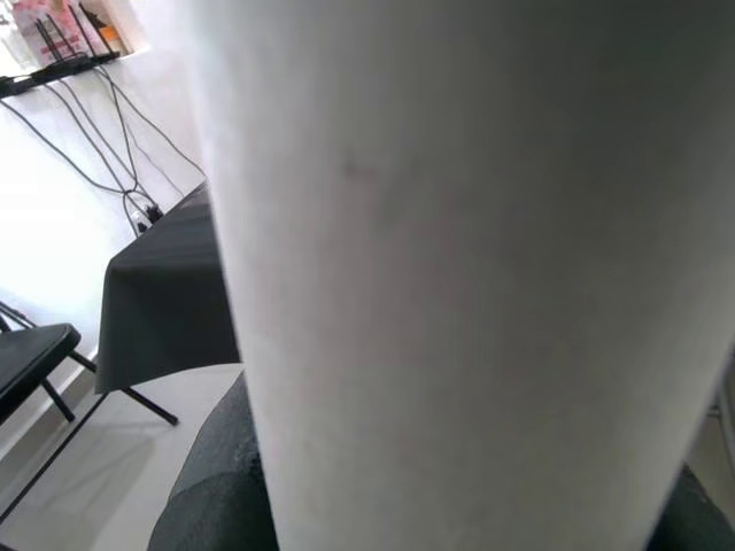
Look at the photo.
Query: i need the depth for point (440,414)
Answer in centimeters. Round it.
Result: 5 cm
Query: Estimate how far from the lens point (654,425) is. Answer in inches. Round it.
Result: 2 in
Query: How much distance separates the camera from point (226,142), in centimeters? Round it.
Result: 5 cm
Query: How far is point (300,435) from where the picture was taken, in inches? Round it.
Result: 2 in
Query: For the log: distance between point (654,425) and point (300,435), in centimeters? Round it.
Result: 4 cm
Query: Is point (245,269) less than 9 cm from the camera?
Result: yep
